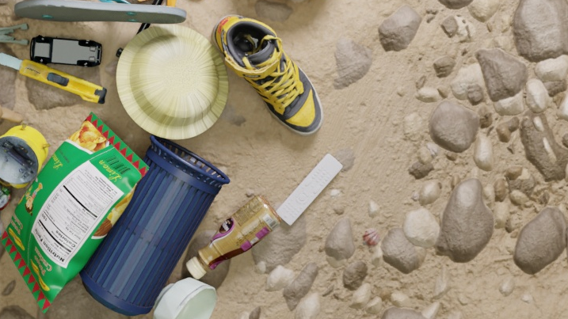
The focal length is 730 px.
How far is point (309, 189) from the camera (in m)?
1.177
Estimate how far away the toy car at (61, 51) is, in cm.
114.8
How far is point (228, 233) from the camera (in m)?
1.128
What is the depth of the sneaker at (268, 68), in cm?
112.0
